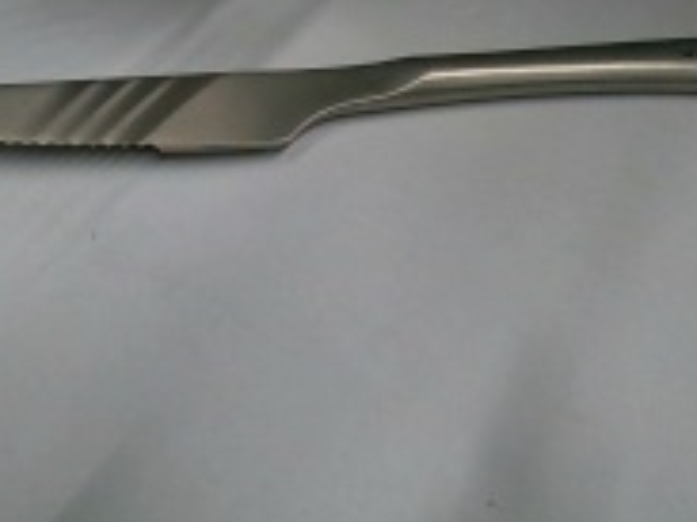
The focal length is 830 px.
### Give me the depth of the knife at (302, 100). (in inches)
6.9

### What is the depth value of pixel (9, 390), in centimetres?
12.6

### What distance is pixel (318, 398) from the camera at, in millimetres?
137

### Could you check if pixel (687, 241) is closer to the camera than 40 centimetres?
yes

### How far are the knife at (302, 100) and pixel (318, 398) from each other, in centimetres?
6.9

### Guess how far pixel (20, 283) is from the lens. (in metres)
0.139

